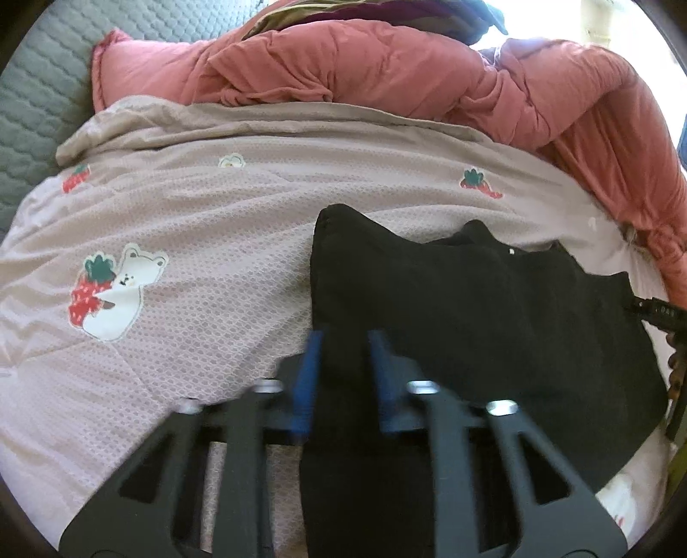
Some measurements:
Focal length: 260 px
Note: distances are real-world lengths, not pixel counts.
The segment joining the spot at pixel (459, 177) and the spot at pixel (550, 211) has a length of 17.1 centimeters.
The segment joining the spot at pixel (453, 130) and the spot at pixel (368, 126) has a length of 13.9 centimeters.
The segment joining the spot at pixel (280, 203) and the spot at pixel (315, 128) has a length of 17.9 centimeters.
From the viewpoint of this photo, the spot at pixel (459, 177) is 30.2 centimeters away.
